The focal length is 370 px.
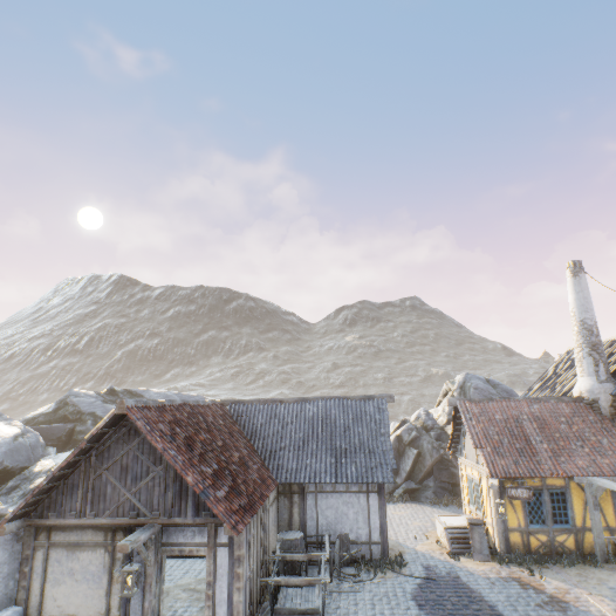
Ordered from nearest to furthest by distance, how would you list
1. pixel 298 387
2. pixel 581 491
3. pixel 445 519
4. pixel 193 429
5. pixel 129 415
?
pixel 129 415
pixel 193 429
pixel 581 491
pixel 445 519
pixel 298 387

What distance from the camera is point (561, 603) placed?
409 inches

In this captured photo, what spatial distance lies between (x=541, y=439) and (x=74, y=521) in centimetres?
1633

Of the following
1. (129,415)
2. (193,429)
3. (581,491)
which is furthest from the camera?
(581,491)

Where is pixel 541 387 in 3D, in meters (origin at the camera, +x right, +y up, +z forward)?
(14.10, -4.95, 22.17)

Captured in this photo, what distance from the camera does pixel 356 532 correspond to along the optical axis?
13.8 m

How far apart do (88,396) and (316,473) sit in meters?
21.9

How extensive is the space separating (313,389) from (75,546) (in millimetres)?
66064

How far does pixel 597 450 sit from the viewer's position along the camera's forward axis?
14370mm

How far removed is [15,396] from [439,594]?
3784 inches

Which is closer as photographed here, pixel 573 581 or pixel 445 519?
pixel 573 581

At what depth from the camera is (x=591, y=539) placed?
43.7ft

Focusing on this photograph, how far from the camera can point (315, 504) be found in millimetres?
14139

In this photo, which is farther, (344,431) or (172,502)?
(344,431)

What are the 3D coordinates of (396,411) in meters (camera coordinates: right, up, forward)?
(14.76, -17.79, 61.46)

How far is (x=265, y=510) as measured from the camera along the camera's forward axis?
11.9 metres

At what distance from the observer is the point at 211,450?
1134cm

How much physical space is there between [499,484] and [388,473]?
14.6ft

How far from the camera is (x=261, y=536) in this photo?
36.7 ft

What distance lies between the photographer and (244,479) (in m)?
11.4

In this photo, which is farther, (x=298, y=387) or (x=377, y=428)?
(x=298, y=387)

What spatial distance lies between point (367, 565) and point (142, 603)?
25.8 feet

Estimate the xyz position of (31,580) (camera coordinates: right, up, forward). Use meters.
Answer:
(-7.13, -7.10, 9.48)
